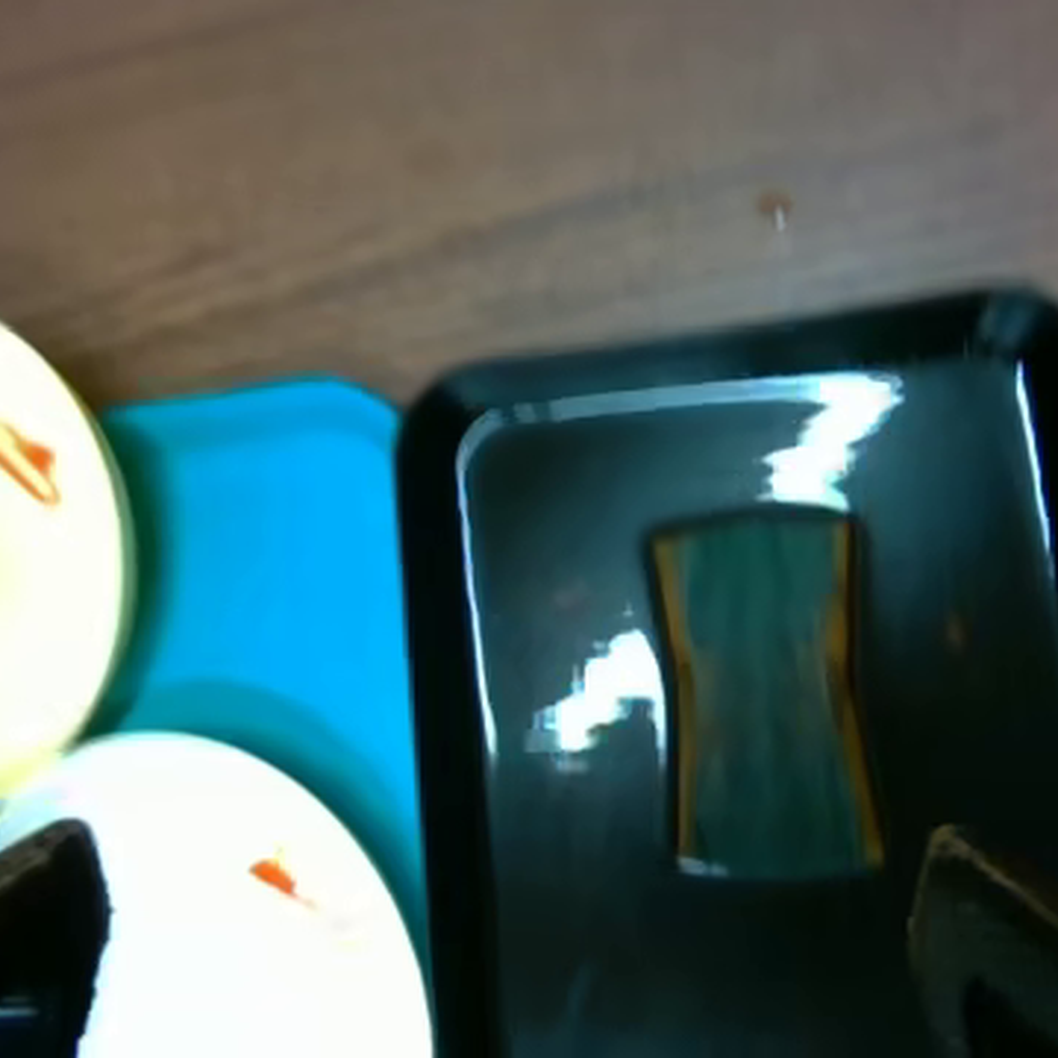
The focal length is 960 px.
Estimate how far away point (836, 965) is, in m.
0.267
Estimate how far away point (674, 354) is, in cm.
28.1
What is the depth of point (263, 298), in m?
0.346
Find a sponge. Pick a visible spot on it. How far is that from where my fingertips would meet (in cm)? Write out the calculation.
Where the fingertips would meet: pixel (504, 875), depth: about 9.5 cm
Sponge: pixel (768, 697), depth: about 27.7 cm
Forward = object depth - fingertip depth = 27.7 - 9.5 = 18.2 cm
Right of the fingertips: about 7.7 cm
Down from the fingertips: about 1.5 cm
Straight-line distance = sqrt(forward^2 + right^2 + down^2) = sqrt(18.2^2 + 7.7^2 + 1.5^2) = 19.8 cm
